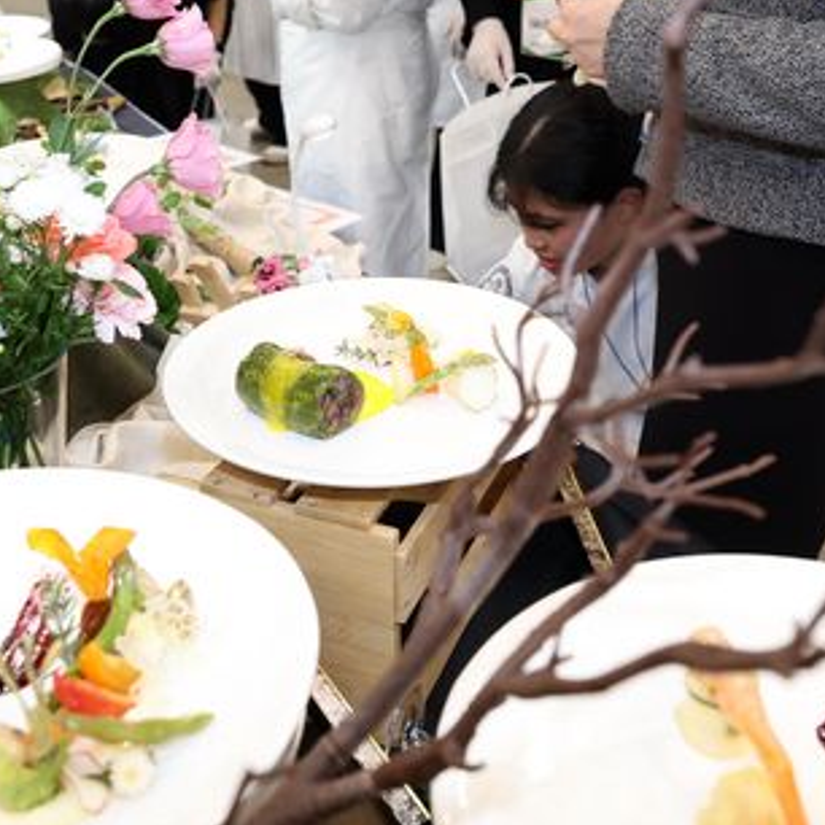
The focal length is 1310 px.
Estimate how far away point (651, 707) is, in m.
0.763
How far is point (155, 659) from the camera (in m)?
0.807
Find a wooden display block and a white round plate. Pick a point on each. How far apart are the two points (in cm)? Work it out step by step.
Wooden display block: at (357, 556), depth ≈ 98.4 cm
White round plate: at (389, 432), depth ≈ 108.2 cm
Offset in the image plane ≈ 8.5 cm
Depth offset = 108.2 - 98.4 = 9.8 cm
Total distance = √(offset in the image plane² + depth offset²) = √(8.5² + 9.8²) = 13.0 cm
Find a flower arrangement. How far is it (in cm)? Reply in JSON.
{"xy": [4, 222], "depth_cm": 102.5}
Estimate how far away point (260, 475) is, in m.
1.051
